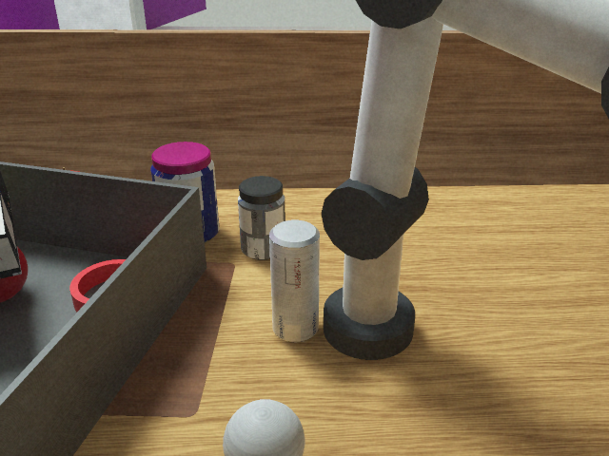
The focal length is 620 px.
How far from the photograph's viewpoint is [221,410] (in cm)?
61.8

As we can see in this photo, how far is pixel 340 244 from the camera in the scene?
2.050ft

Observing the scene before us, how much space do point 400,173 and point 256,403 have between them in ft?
0.80

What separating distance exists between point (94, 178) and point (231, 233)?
0.21 meters

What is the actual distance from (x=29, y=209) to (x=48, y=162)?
0.38 m

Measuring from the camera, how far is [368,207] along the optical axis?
0.58 meters

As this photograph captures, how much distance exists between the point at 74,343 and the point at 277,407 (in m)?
0.19

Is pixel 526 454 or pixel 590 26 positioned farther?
pixel 526 454

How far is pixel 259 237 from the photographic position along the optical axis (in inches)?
32.21

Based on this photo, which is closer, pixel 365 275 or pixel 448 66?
pixel 365 275

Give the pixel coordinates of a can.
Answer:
(295,279)

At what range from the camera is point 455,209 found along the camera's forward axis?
965mm

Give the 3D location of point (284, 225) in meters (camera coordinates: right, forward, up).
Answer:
(-0.022, 0.662, 0.003)

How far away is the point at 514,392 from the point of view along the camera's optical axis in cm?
63.4

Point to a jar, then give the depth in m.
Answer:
[259,214], 0.800 m

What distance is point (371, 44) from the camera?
0.53 meters

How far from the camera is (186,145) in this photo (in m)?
0.86

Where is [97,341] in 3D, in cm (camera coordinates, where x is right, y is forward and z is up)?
(-19.2, 58.8, -10.6)

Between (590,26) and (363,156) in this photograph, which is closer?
(590,26)
